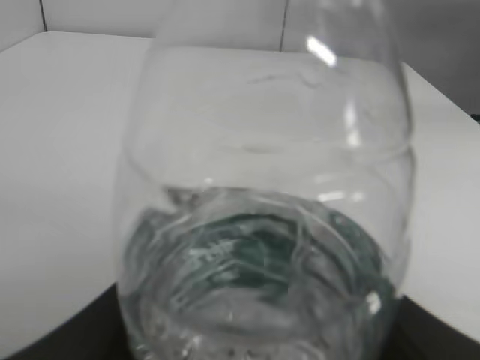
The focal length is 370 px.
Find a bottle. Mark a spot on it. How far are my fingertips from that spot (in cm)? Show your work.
Where the fingertips would meet: at (248, 276), depth ≈ 12.0 cm
Bottle: at (237, 149), depth ≈ 33.8 cm
Forward = object depth - fingertip depth = 33.8 - 12.0 = 21.8 cm
Right of the fingertips ≈ -0.5 cm
Down from the fingertips ≈ -5.2 cm
Distance = √(forward² + right² + down²) = √(21.8² + (-0.5)² + (-5.2)²) = 22.4 cm
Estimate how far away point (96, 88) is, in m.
0.455
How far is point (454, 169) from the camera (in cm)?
33.6
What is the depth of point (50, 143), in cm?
33.4
